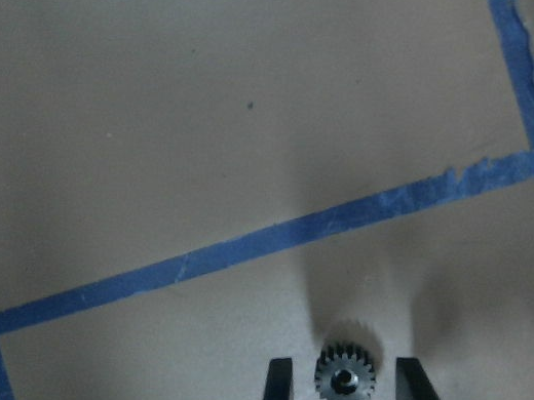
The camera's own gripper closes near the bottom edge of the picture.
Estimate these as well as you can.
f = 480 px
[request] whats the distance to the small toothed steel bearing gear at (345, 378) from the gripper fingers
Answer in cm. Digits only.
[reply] 1.5
